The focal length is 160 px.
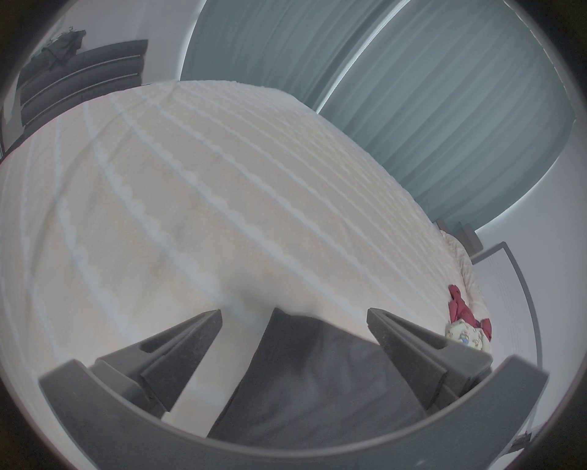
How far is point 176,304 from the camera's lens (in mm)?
109

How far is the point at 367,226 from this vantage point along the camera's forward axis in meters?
0.327

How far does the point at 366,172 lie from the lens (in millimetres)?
563

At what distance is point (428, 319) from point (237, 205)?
471 mm

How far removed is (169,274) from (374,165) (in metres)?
0.917

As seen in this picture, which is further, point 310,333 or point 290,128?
point 290,128

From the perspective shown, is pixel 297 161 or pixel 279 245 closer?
pixel 279 245

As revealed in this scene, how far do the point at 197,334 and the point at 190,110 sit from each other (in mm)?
419

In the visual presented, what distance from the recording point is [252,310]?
5.45 inches

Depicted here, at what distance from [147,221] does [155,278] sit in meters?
0.061

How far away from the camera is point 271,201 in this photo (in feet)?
0.733

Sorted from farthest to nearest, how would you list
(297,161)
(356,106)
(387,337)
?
1. (356,106)
2. (297,161)
3. (387,337)

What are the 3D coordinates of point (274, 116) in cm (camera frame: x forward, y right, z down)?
(43.4, -5.9, -37.8)

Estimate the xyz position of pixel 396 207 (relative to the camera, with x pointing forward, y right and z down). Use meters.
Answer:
(0.534, 0.394, -0.104)

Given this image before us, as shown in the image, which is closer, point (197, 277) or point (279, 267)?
point (197, 277)

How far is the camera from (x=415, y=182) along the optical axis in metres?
1.048

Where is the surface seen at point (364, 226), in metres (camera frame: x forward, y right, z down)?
(0.323, 0.154, -0.019)

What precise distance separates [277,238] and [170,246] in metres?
0.118

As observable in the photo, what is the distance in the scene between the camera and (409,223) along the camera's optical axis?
531 millimetres

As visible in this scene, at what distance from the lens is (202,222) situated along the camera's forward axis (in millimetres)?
157

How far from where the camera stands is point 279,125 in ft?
1.328

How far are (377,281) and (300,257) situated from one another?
155 millimetres

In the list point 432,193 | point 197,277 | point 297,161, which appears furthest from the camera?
point 432,193
